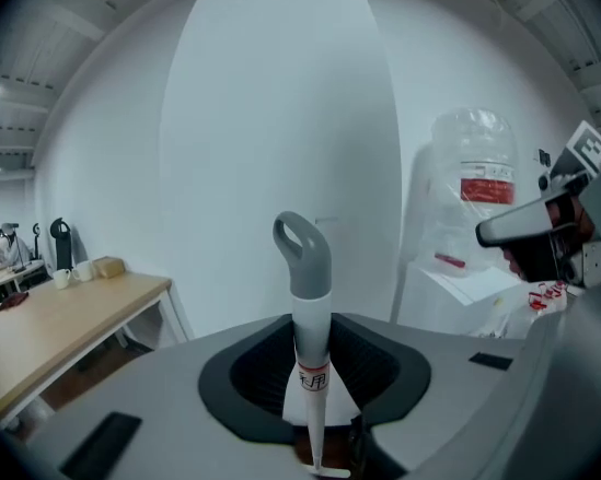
nearer of the spot at <255, 192> and the spot at <436, 218> = spot at <255, 192>
greater camera distance (the spot at <226, 315>, the spot at <180, 173>) = spot at <226, 315>
sensor-to-spot at <244, 157> distance (inches) = 11.3
the spot at <250, 243> camera distance (inches) = 12.9
the spot at <354, 119> depth value (inches) = 9.9
